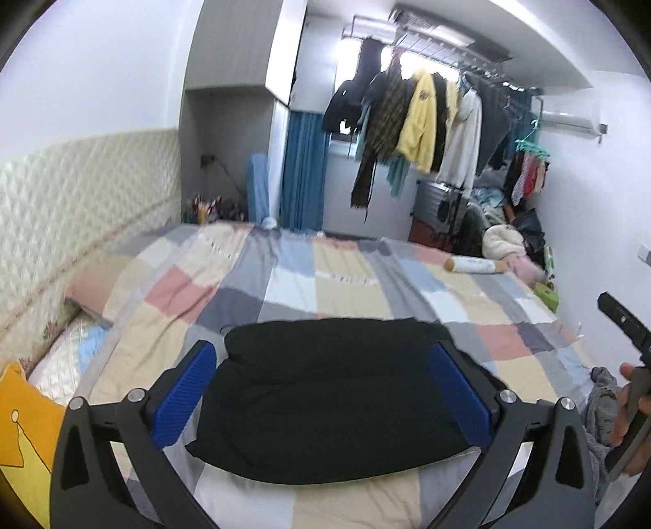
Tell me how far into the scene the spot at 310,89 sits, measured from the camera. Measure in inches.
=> The distance from the camera to the spot at 310,89 is 70.5 in.
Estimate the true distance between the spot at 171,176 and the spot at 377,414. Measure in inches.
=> A straight line from the spot at 171,176 to the spot at 377,414 would be 48.9 in long.
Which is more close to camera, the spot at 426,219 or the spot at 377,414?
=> Of the spot at 377,414 and the spot at 426,219, the one nearer the lens is the spot at 377,414.
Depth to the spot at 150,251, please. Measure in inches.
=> From the viewpoint of this photo, the spot at 150,251 is 27.0 in away.
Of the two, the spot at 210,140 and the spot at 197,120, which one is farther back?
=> Of the spot at 210,140 and the spot at 197,120, the one with the larger depth is the spot at 210,140.
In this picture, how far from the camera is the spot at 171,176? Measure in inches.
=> The distance between the lens and the spot at 171,176 is 39.3 in.
